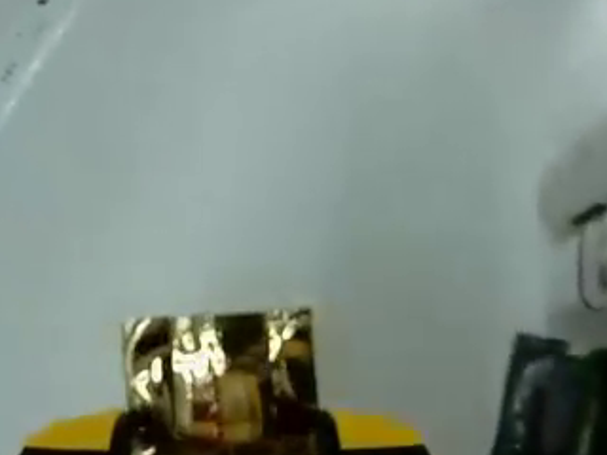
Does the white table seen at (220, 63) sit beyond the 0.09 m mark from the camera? yes
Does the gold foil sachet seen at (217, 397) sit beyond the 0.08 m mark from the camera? yes
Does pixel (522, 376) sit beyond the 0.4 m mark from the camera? no
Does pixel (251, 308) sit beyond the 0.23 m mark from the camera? no
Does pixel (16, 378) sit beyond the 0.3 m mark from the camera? no
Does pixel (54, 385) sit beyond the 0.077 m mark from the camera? yes
